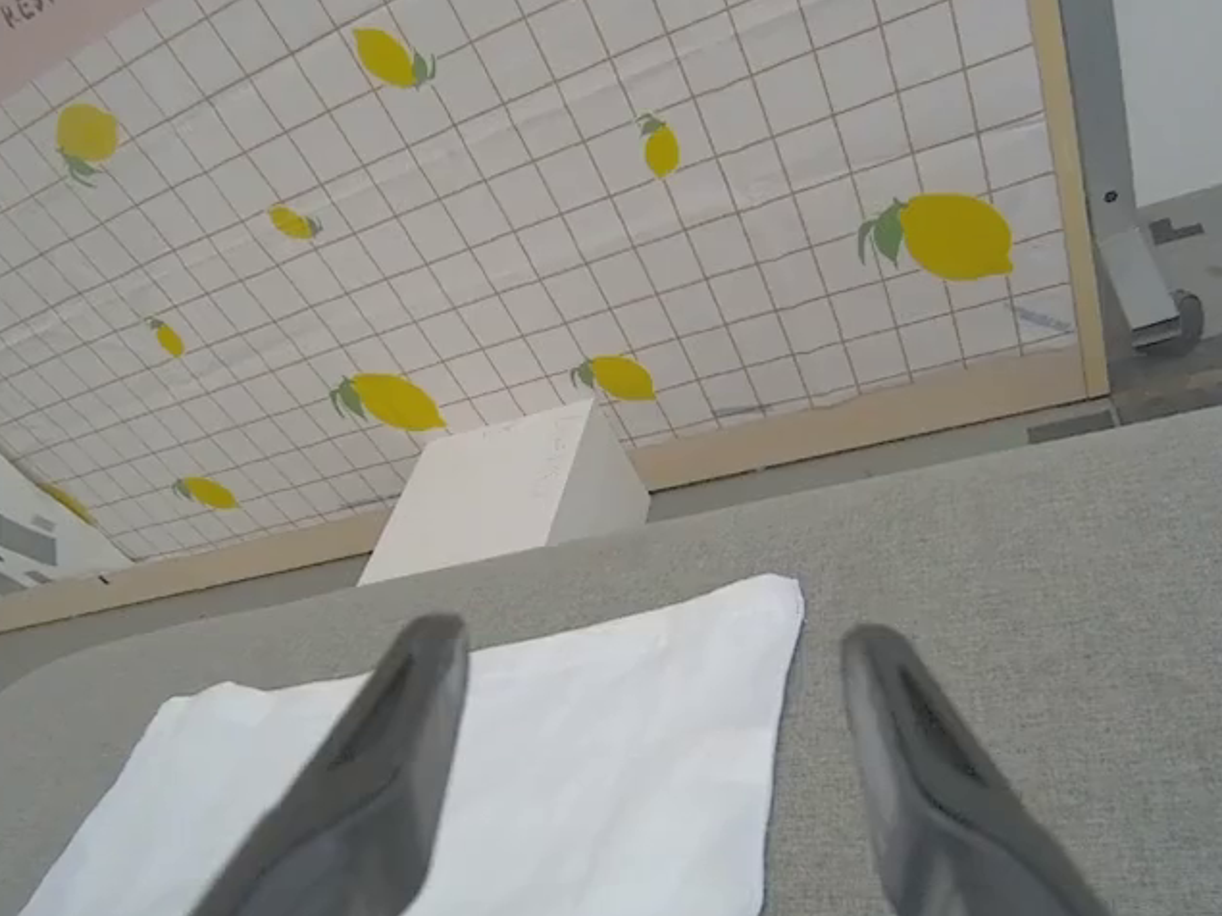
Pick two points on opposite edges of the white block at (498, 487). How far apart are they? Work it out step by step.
Real span ≈ 25.7 cm
Edge pixels: (392, 510), (628, 460)
Span in the image = sqrt((628 - 392)^2 + (510 - 460)^2) = 241 px
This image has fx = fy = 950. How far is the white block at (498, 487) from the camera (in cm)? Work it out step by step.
Depth = focal length * real span / span in the image = 950 * 25.7 / 241 = 101.3 cm
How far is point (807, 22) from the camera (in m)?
0.697
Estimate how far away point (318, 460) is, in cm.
114.7
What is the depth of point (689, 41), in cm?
72.3
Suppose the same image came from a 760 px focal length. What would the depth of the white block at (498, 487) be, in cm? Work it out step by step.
Depth = focal length * real span / span in the image = 760 * 25.7 / 241 = 81.0 cm
